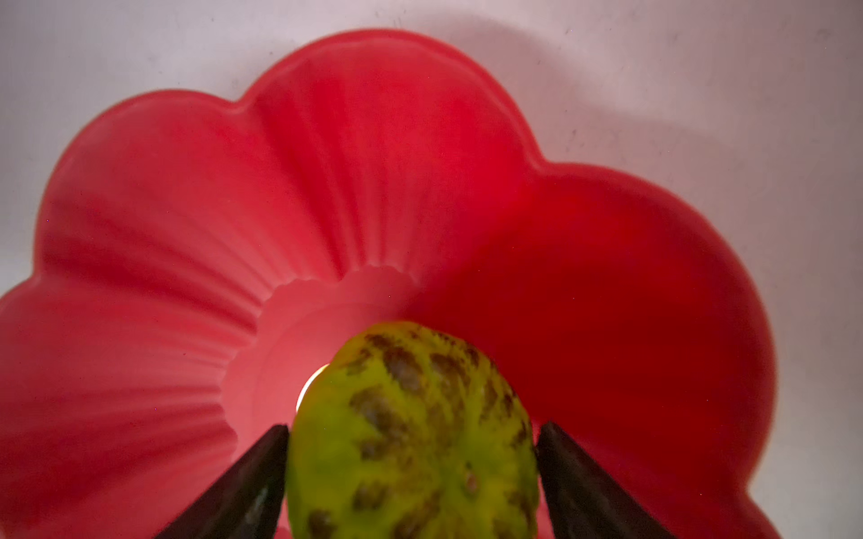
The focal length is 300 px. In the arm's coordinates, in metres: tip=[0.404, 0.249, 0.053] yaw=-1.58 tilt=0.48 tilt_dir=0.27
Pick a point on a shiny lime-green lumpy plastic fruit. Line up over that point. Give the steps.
Shiny lime-green lumpy plastic fruit: pixel (410, 433)
Going straight down, the gripper lands at: (411, 440)
Error right in the picture: about 0.004 m
Error up in the picture: about 0.016 m
Picture right, in the arm's axes = (cos(yaw), sin(yaw)) = (cos(-1.58), sin(-1.58)) = (-0.009, -1.000)
Picture up, in the arm's axes = (-sin(yaw), cos(yaw)) = (1.000, -0.009)
Move = error right * picture right + error up * picture up = 0.004 * (-0.009, -1.000) + 0.016 * (1.000, -0.009) = (0.016, -0.004) m
Target = tip + move = (0.404, 0.249) + (0.016, -0.004) = (0.420, 0.245) m
Distance to move = sqrt(0.016^2 + (-0.004)^2) = 0.016 m
Lined up to begin with (within 0.02 m)? 0.016 < 0.02, so yes
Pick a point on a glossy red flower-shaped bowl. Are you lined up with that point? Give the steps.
Glossy red flower-shaped bowl: pixel (327, 164)
Going straight down, the gripper lands at: (411, 440)
Error right in the picture: about -0.030 m
Error up in the picture: about 0.084 m
Picture right, in the arm's axes = (cos(yaw), sin(yaw)) = (cos(-1.58), sin(-1.58)) = (-0.009, -1.000)
Picture up, in the arm's axes = (-sin(yaw), cos(yaw)) = (1.000, -0.009)
Move = error right * picture right + error up * picture up = -0.030 * (-0.009, -1.000) + 0.084 * (1.000, -0.009) = (0.084, 0.029) m
Target = tip + move = (0.404, 0.249) + (0.084, 0.029) = (0.488, 0.278) m
Distance to move = sqrt(0.084^2 + 0.029^2) = 0.089 m
Lined up (within 0.02 m)? 0.089 >= 0.02, so no
